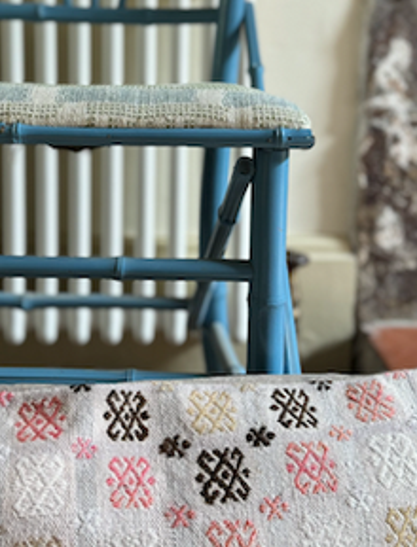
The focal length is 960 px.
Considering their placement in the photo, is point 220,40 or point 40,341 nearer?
point 220,40

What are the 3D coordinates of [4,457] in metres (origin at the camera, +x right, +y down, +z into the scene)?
(-0.14, 0.12, 0.66)

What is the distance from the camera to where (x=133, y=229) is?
56.7 inches

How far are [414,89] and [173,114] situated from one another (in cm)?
84

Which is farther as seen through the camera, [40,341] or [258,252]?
[40,341]

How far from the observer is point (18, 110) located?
70 cm

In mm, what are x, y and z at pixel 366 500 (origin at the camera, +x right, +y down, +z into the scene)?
(107, 154, 685)

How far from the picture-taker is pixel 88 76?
1310 millimetres

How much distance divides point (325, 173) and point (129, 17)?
515 mm

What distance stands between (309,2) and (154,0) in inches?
11.1

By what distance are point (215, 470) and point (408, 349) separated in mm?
774

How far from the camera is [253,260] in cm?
76

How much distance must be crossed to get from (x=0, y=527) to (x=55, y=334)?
0.75 meters

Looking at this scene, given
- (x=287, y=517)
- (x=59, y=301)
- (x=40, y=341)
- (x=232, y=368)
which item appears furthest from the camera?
(x=40, y=341)

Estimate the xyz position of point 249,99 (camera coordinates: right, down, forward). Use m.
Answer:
(0.03, -0.13, 0.73)

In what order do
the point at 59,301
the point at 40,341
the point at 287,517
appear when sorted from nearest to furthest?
the point at 287,517, the point at 59,301, the point at 40,341

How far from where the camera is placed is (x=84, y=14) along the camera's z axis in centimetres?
110

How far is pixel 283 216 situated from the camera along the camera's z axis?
761mm

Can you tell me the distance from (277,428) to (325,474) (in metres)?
0.04

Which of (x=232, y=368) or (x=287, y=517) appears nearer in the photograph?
(x=287, y=517)

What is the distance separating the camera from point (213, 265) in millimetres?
763

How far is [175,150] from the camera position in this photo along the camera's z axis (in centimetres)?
132

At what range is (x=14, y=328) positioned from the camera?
1365 millimetres
